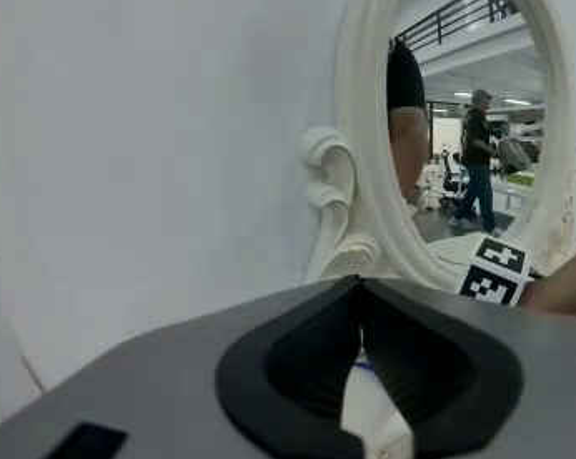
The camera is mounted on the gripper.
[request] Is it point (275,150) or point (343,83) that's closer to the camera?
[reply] Point (343,83)
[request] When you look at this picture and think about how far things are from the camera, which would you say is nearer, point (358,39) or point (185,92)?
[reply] Point (358,39)
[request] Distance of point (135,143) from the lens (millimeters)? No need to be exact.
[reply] Around 280 mm
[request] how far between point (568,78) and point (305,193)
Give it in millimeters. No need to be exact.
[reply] Around 600 mm
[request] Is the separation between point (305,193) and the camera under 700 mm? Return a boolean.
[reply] True
